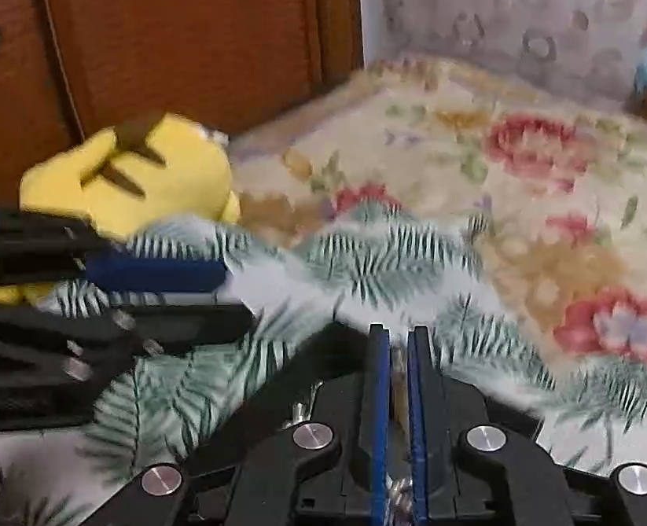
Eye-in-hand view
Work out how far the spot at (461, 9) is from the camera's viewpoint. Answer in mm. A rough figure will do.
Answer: 1811 millimetres
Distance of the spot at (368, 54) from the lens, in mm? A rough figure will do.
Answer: 2202 millimetres
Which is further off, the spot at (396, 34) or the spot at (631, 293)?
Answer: the spot at (396, 34)
